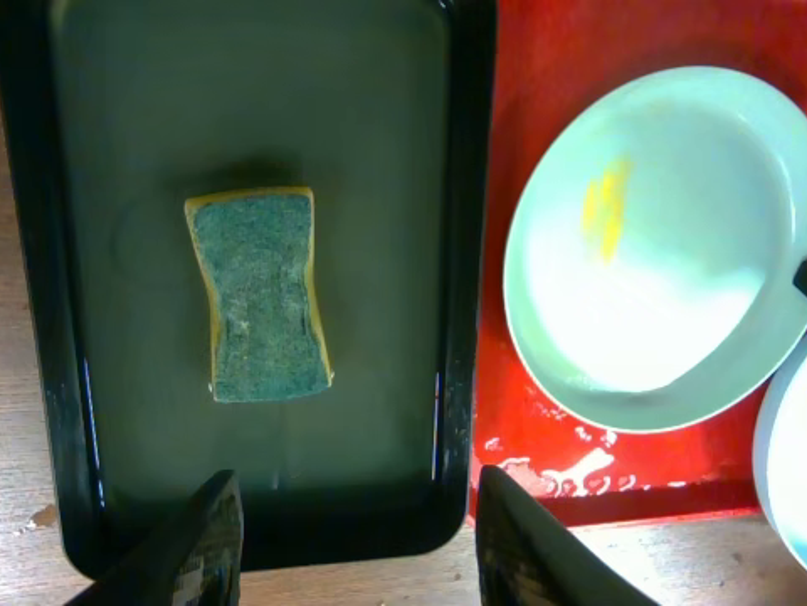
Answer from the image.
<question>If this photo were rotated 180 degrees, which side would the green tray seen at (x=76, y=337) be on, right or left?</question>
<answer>right</answer>
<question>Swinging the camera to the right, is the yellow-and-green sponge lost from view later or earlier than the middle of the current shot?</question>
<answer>earlier</answer>
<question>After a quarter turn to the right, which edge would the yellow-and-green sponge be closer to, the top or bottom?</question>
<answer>top</answer>
